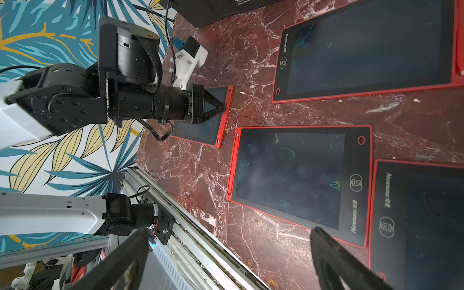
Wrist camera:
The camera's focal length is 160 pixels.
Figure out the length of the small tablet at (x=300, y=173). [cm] 22.3 cm
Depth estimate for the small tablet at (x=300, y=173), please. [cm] 25.5 cm
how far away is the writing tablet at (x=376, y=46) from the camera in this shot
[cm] 22.3 cm
